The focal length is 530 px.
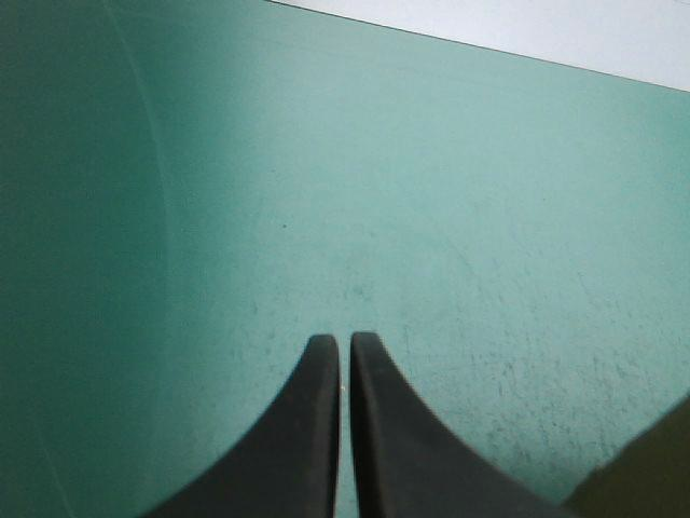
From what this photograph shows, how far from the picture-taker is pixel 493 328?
0.39 m

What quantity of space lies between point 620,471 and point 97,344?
0.34 m

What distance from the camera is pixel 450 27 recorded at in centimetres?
54.4

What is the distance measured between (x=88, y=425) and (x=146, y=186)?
0.529 ft

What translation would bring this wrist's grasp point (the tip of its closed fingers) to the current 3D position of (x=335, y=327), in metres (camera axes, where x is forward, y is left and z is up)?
(0.239, 0.005, -0.033)

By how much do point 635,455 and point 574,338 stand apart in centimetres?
8.5

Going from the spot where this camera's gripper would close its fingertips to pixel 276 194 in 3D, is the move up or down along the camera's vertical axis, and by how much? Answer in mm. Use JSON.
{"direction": "up", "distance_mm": 60}

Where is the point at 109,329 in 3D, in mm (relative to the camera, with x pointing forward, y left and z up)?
(322, 138, -58)

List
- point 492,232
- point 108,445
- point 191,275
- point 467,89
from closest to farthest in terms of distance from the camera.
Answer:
1. point 108,445
2. point 191,275
3. point 492,232
4. point 467,89

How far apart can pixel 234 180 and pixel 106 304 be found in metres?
0.13

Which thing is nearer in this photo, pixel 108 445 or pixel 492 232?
pixel 108 445

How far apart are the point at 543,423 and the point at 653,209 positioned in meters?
0.26

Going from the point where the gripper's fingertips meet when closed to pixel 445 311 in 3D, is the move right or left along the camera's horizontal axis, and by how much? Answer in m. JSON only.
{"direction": "right", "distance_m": 0.075}

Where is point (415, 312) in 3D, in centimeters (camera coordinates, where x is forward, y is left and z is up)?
(38.1, -5.3, -5.7)

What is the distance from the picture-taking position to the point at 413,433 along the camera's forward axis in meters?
0.08

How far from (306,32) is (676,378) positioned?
1.392ft

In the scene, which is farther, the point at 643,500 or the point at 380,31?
the point at 380,31

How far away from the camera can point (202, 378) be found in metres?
0.32

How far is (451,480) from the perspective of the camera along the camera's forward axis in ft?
0.21

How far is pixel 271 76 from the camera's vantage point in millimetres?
462

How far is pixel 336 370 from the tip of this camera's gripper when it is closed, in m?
0.02

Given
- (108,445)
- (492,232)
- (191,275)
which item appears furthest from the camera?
(492,232)

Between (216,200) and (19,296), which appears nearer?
(19,296)

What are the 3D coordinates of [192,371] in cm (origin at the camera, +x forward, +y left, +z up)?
(32.1, 8.9, -8.4)

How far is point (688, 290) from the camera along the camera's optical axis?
459 millimetres

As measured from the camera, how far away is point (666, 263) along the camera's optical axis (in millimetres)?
468

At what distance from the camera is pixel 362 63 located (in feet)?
1.65
